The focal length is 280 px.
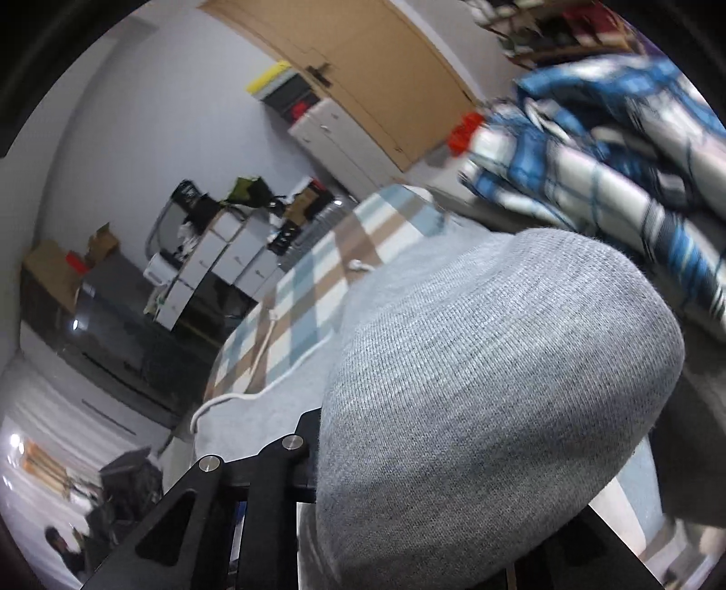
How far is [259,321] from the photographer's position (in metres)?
0.61

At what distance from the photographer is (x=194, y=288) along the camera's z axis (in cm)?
147.0

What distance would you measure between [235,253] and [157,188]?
3.005ft

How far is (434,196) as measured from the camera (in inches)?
12.00

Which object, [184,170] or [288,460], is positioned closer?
[288,460]

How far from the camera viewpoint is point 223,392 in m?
0.53

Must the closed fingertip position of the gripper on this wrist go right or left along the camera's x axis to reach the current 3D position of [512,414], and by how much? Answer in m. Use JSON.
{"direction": "right", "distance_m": 0.026}

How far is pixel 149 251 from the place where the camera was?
1561 mm

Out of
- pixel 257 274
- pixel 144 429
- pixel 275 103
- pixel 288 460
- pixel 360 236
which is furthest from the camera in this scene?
pixel 144 429

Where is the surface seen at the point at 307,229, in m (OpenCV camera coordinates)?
(-0.297, -0.399, 1.241)

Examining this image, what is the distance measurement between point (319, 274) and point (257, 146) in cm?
154.2

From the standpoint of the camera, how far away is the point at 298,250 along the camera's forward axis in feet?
4.20

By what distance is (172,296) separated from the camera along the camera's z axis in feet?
4.70

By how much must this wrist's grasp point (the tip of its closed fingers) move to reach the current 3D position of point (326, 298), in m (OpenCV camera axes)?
(-0.071, -0.063, 0.305)

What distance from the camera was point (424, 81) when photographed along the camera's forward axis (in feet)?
4.58

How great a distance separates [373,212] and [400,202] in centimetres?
7.6

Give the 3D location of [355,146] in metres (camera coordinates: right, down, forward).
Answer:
(-0.079, -0.862, 1.248)

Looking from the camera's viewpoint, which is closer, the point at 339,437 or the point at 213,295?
the point at 339,437

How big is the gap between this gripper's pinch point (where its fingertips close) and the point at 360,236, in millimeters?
404

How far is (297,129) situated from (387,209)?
105.2 cm

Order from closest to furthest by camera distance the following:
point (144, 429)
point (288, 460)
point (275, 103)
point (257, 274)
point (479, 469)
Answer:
point (479, 469), point (288, 460), point (275, 103), point (257, 274), point (144, 429)

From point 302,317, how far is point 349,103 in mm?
1682

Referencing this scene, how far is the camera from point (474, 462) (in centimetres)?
4.7

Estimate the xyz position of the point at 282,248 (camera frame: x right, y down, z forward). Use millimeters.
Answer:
(-425, -317, 1273)

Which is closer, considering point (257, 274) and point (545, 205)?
point (545, 205)

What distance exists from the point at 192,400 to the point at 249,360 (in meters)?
2.16

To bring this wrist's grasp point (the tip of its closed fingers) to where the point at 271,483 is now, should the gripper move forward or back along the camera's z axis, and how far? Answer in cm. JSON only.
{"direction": "back", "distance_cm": 7.0}
